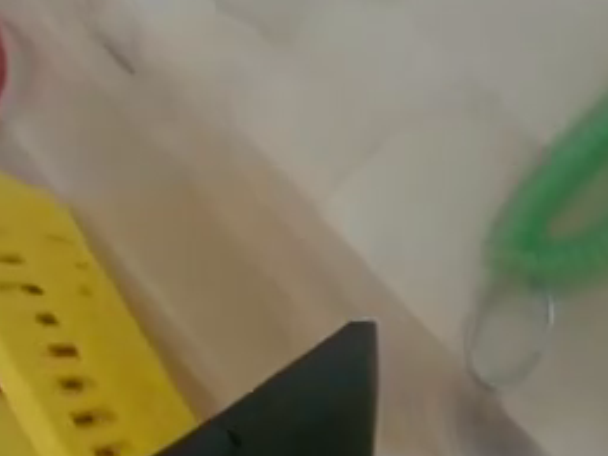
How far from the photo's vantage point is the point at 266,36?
18.0cm

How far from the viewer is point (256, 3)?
0.181 meters

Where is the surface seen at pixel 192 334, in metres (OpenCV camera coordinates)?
(-0.025, 0.025, 0.185)

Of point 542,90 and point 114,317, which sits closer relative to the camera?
point 542,90

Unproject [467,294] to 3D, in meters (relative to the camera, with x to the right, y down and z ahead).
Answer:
(0.034, 0.014, 0.158)

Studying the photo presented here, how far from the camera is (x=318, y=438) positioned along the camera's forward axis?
7.4cm

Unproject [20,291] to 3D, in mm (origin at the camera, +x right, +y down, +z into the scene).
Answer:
(-50, 11, 149)

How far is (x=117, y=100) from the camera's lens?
7.72 inches

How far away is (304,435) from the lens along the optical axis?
0.071m

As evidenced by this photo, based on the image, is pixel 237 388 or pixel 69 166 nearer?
pixel 237 388

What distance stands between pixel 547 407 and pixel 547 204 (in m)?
0.042

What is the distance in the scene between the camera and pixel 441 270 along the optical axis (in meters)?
0.161

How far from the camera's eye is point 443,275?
161 millimetres

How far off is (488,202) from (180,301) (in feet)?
0.250

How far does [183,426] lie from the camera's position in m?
0.173

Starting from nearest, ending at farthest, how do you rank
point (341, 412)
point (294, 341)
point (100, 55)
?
point (341, 412), point (294, 341), point (100, 55)

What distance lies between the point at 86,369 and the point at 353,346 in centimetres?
7.3

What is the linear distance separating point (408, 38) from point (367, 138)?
2.3 centimetres

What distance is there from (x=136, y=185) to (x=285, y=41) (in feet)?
0.165

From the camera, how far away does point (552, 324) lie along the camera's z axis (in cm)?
15.1

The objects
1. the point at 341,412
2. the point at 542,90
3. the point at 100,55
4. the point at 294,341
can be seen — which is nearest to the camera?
the point at 341,412

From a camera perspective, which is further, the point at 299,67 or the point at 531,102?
the point at 299,67
